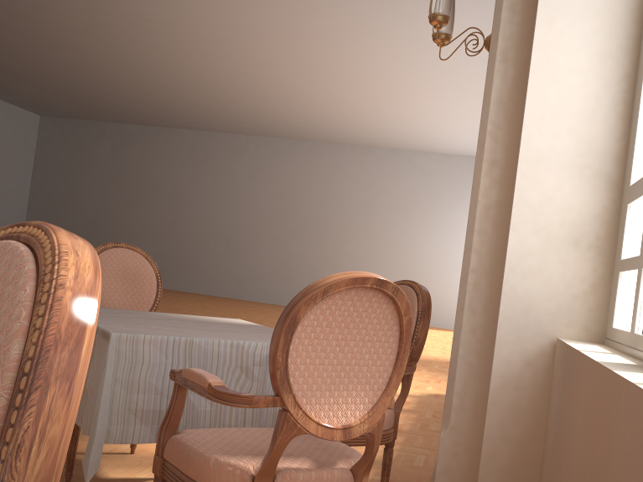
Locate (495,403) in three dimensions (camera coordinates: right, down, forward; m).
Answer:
(0.60, 0.56, 2.52)

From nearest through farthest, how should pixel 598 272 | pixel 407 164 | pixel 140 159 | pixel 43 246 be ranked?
1. pixel 43 246
2. pixel 598 272
3. pixel 407 164
4. pixel 140 159

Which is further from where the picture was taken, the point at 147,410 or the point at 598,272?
the point at 598,272

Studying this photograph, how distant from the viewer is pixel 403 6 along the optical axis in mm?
8415

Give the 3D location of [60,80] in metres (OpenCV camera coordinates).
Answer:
(-5.13, -3.17, 14.75)

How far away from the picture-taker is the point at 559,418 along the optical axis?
2146mm

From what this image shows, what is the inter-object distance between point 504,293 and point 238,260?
1574 centimetres

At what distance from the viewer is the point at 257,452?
192 centimetres

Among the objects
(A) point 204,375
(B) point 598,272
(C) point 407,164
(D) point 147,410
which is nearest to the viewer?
(A) point 204,375

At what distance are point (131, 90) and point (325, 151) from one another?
16.2ft

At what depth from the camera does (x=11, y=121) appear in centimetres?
1837

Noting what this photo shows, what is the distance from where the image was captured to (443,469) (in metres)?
2.72

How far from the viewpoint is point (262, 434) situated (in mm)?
2123

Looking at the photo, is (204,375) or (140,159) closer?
(204,375)

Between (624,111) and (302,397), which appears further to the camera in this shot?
(624,111)

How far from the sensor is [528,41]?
2.76 m

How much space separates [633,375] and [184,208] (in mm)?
17540

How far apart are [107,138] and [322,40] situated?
10.5 metres

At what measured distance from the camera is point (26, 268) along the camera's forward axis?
2.29ft

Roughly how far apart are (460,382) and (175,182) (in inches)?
648

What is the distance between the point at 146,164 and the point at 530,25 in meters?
16.8

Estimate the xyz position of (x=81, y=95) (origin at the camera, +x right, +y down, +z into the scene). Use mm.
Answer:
(-5119, -3112, 15993)

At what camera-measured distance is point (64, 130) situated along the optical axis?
1929cm
